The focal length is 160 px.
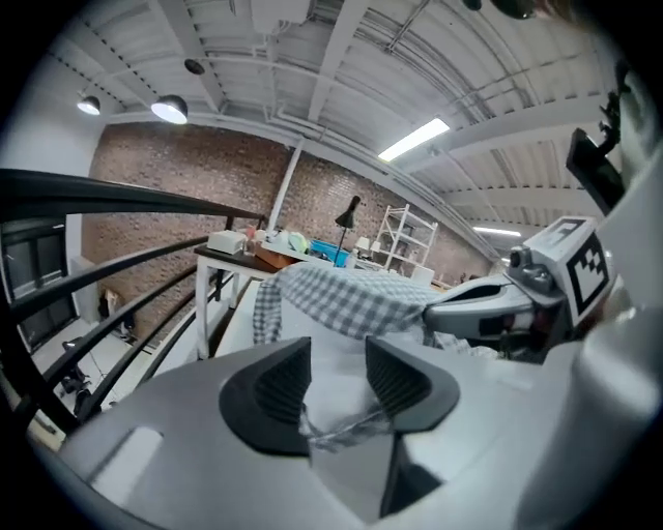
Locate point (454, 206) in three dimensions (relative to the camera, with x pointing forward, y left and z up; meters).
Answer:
(3.557, -3.237, 1.524)

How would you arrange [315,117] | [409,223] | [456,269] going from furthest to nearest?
1. [456,269]
2. [409,223]
3. [315,117]

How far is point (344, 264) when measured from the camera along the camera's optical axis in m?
1.288

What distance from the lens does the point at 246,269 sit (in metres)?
0.700

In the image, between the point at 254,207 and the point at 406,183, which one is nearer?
the point at 254,207

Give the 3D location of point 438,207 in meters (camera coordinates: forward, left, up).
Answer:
(3.417, -2.587, 1.376)

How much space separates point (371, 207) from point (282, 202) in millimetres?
1784

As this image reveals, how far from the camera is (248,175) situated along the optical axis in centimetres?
238.0

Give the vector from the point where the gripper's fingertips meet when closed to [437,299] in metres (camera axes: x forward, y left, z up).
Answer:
(0.048, -0.108, 0.010)

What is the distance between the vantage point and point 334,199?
2.904 m

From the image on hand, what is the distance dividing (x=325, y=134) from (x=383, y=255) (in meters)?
2.653

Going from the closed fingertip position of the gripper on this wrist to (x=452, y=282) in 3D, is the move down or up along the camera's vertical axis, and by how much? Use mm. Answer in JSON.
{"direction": "down", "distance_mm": 601}

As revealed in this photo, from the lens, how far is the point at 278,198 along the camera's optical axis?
2495 mm

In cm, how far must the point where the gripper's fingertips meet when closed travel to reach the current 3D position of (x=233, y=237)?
83.8

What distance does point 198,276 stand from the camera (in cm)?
63.9

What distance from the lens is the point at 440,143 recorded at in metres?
1.706

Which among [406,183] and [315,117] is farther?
[406,183]

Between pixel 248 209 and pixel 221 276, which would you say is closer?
pixel 221 276

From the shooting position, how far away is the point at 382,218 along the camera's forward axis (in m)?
3.274

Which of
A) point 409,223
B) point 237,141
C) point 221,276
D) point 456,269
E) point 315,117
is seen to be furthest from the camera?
point 456,269

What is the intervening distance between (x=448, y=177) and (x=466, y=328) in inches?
147.80

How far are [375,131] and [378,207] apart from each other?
4.865ft

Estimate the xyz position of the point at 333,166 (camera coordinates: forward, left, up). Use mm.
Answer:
(2752, 56, 1861)

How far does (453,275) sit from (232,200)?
6.131 m

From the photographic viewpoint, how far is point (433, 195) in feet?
9.389

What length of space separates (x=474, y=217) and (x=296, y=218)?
485.5 cm

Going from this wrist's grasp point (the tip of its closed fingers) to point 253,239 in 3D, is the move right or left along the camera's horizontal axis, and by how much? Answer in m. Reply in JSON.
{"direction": "left", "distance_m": 0.489}
